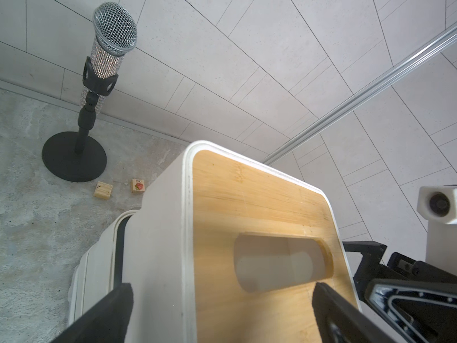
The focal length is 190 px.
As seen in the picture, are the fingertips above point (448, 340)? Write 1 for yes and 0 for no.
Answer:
1
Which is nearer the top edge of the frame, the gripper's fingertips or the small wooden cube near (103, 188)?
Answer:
the small wooden cube near (103, 188)
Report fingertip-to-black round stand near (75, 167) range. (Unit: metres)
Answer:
0.443 meters
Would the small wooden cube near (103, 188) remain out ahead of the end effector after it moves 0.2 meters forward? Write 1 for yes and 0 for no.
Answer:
1
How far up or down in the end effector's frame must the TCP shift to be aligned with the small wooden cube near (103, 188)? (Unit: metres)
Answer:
down 0.117 meters
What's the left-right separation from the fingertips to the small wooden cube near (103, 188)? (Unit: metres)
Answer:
left 0.263 meters
